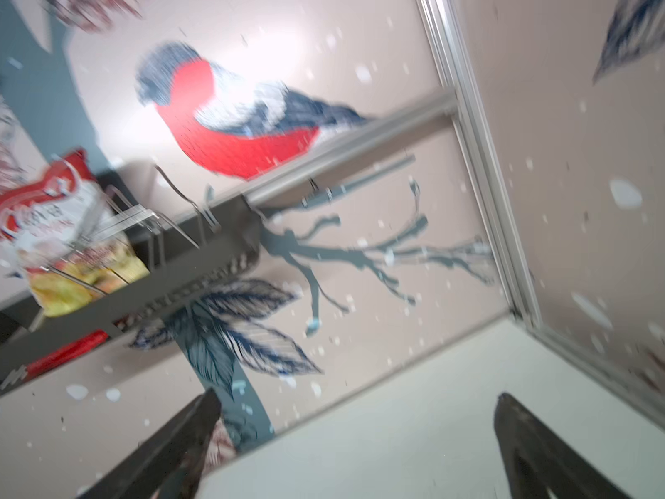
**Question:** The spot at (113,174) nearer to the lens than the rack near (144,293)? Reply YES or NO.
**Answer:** NO

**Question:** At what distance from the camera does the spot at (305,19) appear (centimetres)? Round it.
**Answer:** 43 centimetres

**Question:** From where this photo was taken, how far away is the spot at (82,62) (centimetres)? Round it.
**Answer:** 43 centimetres

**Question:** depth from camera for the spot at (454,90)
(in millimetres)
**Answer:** 441 millimetres

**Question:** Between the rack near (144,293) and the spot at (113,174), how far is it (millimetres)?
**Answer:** 243 millimetres

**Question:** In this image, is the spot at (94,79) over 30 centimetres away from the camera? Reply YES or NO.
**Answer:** YES

